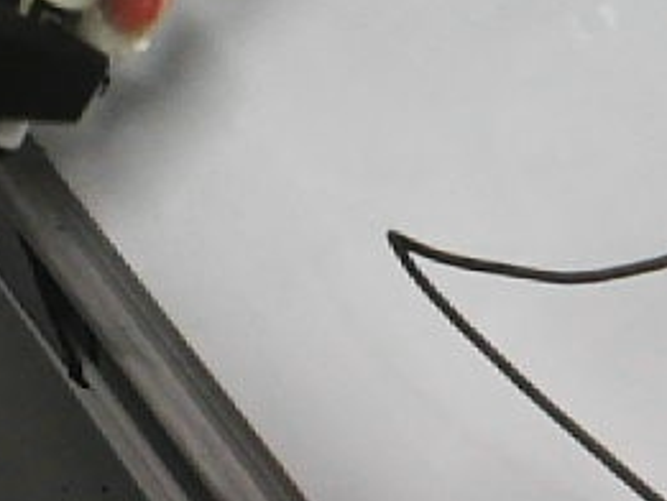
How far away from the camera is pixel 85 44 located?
27.5 cm

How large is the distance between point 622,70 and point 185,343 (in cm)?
13.6

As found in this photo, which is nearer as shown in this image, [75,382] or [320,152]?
[320,152]

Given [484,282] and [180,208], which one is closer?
[484,282]

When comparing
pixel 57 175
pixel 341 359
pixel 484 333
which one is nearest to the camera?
pixel 484 333

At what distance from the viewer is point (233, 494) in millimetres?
311

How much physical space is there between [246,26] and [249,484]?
0.114m

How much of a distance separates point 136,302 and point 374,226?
0.258 feet

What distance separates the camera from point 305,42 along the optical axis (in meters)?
0.307

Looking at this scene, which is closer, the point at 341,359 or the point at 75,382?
the point at 341,359

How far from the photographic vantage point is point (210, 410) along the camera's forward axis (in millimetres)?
321

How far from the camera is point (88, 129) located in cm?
35.3

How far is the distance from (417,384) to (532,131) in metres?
0.064

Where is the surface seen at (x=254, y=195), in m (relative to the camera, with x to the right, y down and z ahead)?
(-0.020, -0.014, 0.316)

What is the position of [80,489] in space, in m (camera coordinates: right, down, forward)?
(-0.248, 0.236, 1.254)

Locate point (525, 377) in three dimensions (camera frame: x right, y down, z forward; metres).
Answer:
(0.042, 0.028, 0.269)

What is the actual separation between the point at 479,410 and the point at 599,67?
0.260ft

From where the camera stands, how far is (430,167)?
0.285 m

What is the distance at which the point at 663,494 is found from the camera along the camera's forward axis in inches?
9.82

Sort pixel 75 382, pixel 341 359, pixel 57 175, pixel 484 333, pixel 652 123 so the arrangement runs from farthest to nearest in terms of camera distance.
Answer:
pixel 75 382 > pixel 57 175 > pixel 341 359 > pixel 484 333 > pixel 652 123

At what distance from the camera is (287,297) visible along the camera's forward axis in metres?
0.310

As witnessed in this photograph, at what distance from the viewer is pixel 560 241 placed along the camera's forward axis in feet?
0.869

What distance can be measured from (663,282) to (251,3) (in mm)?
130
